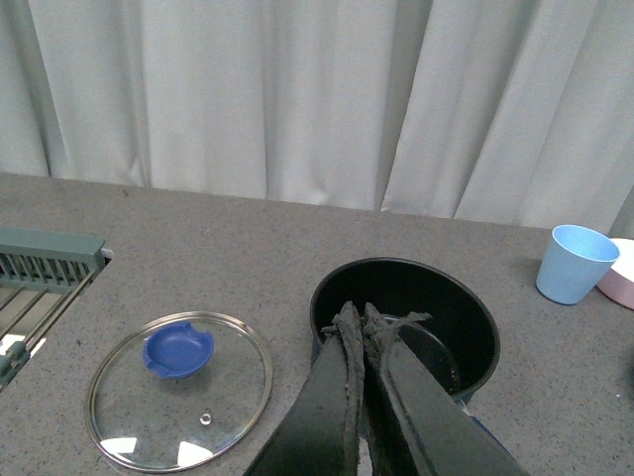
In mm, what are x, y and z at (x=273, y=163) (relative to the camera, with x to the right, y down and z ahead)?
(-71, -135, 661)

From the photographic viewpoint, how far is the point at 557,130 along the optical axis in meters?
0.586

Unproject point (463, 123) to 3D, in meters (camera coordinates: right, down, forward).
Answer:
(0.220, -0.181, 0.590)

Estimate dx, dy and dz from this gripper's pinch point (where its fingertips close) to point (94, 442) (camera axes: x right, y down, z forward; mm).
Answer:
(-198, 149, 230)

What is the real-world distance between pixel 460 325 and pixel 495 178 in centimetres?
31.4

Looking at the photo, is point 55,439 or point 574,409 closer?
point 55,439

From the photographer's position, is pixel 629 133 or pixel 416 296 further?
pixel 629 133

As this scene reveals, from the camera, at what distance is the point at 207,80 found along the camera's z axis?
0.576 metres

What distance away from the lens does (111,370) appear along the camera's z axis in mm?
388

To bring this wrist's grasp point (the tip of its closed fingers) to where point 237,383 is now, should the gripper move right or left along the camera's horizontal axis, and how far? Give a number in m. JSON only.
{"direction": "left", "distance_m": 0.088}

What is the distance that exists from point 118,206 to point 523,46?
2.077 feet

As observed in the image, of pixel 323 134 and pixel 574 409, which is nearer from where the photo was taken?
pixel 574 409

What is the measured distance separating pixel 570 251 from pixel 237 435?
16.86 inches

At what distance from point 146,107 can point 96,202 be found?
0.176 m

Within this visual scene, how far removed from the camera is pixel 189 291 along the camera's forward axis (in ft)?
1.612

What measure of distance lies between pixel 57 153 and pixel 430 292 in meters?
0.672

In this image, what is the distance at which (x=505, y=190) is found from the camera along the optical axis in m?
0.635

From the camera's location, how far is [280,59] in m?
0.565

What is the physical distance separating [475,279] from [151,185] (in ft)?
1.836

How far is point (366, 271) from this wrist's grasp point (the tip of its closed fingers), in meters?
0.323

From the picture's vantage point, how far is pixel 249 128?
614 mm

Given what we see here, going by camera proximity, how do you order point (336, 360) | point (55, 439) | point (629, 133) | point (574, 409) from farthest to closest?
point (629, 133)
point (574, 409)
point (55, 439)
point (336, 360)

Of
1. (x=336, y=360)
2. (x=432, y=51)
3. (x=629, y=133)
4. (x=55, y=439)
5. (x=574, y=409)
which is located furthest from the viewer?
(x=629, y=133)

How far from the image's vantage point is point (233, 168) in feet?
2.156

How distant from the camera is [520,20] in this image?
1.675ft

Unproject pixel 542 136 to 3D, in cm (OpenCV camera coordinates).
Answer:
(32.8, -15.7, 57.0)

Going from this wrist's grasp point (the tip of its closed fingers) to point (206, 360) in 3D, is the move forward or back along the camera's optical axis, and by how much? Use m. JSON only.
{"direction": "forward", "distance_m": 0.243}
